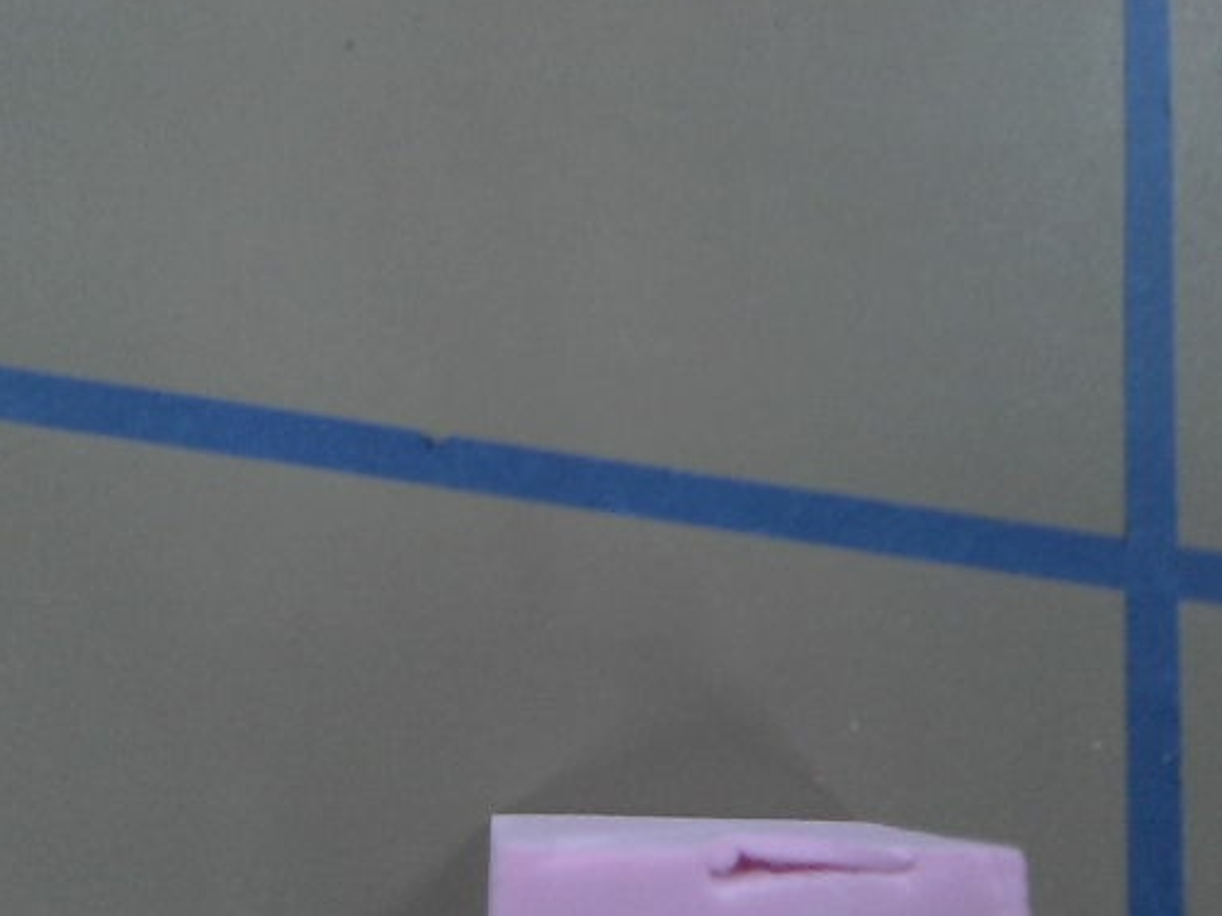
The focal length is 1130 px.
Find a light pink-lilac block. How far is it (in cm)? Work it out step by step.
Pixel: (747, 914)
Endpoints: (489, 906), (1028, 906)
Size in pixels = 1028 - 489 = 539 px
Real size: about 6.2 cm
Distance = focal length * real size / size in pixels = 1130 * 6.2 / 539 = 13.0 cm
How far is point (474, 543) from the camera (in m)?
0.199
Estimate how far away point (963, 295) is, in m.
0.218
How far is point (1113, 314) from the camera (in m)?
0.219
